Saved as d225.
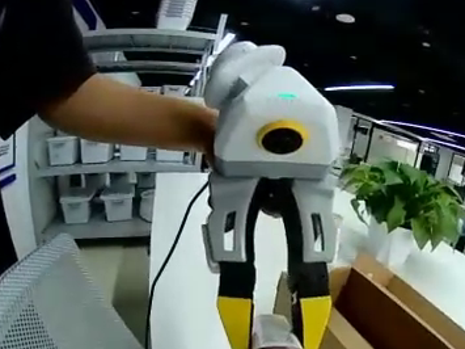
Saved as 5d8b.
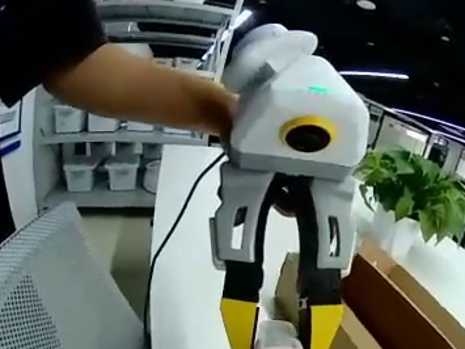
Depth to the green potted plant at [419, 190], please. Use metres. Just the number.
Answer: 0.59
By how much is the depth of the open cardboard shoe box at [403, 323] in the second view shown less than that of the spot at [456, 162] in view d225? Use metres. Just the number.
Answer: 4.20
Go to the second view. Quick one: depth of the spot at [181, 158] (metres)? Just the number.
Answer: 1.31
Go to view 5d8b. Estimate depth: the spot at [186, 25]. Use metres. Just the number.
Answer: 2.54
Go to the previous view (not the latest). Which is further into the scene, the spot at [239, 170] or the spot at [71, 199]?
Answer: spot at [71, 199]
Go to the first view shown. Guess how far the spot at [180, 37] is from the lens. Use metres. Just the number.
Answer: 2.14
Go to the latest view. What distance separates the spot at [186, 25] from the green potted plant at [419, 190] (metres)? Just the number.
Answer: 2.70
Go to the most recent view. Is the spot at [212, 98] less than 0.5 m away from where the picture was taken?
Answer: yes
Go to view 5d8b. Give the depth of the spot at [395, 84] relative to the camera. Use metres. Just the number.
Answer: 5.31
